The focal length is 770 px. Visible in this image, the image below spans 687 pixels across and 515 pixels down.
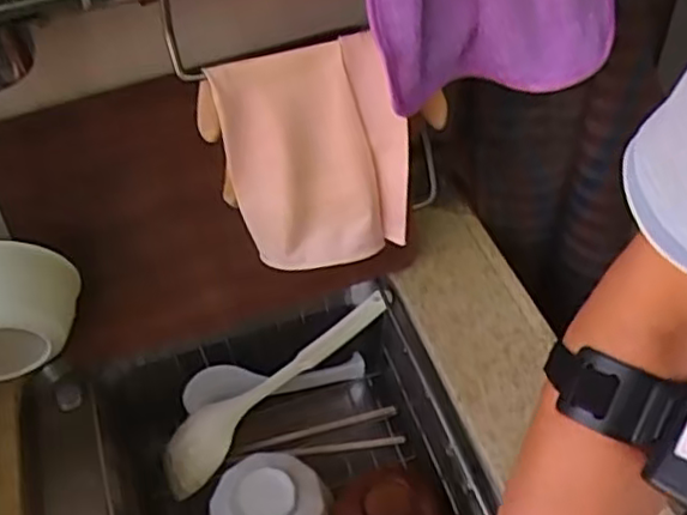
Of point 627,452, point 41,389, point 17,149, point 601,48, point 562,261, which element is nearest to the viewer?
point 627,452

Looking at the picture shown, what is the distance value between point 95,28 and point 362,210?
0.901 feet

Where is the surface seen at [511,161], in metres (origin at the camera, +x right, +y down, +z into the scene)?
(0.168, -0.097, 0.770)

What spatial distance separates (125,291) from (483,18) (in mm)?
397

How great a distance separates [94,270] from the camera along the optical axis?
2.297 ft

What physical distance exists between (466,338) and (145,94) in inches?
14.71

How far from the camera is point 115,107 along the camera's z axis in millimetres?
681

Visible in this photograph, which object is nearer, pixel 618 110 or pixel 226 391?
pixel 618 110

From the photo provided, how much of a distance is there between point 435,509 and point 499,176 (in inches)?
13.28

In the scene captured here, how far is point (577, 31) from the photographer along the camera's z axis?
0.562 m

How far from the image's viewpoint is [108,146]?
0.688 meters

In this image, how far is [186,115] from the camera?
70.6 centimetres

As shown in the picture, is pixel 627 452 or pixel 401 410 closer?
pixel 627 452

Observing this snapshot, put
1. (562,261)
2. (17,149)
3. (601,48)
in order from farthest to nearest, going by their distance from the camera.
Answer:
1. (562,261)
2. (17,149)
3. (601,48)

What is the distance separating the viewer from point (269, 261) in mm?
639

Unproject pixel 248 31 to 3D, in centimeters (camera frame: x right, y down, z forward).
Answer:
(-7.9, -18.9, 64.2)

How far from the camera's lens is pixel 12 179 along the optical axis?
26.06 inches

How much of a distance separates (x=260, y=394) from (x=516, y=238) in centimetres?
32.1

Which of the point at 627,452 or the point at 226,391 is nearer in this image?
the point at 627,452

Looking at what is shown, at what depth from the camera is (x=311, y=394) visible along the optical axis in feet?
2.747

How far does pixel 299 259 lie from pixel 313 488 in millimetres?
236

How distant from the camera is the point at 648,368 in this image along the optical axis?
14.68 inches

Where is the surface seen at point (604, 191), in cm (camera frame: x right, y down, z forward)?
(26.8, -6.8, 78.7)
